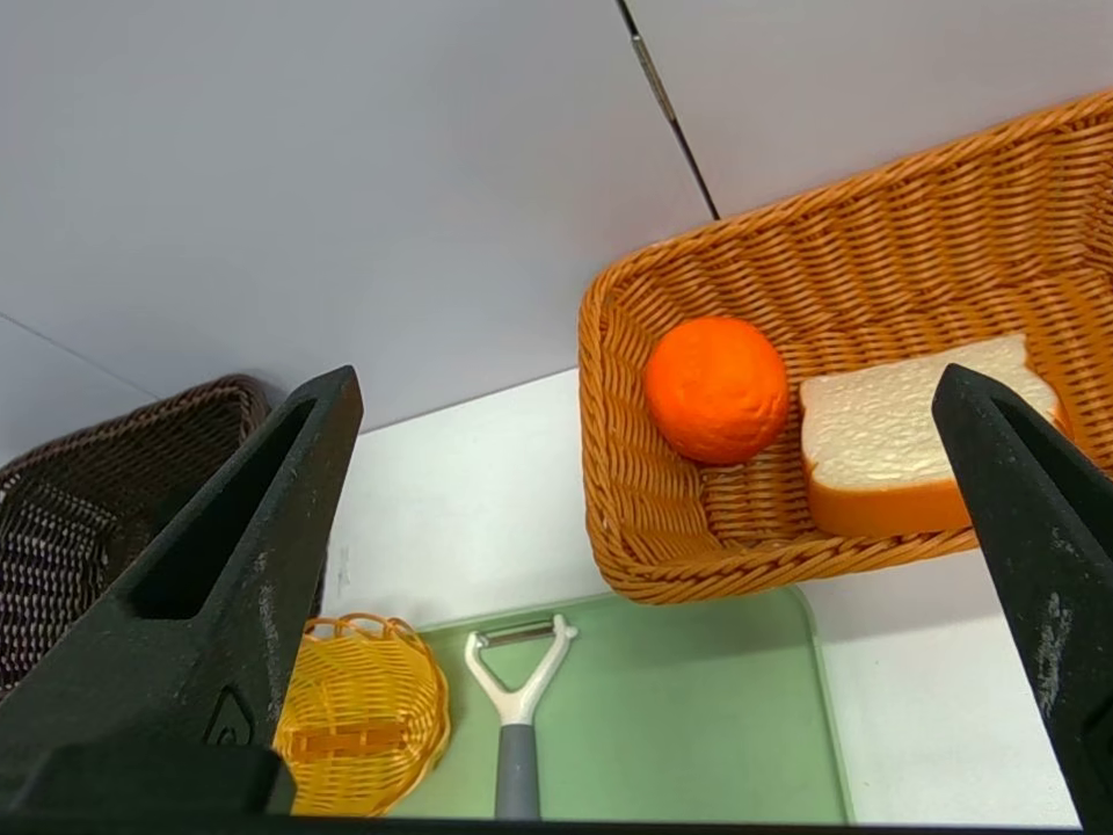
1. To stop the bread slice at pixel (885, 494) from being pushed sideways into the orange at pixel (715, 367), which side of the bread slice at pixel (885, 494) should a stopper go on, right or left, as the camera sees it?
left
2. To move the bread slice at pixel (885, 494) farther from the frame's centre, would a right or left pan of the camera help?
left
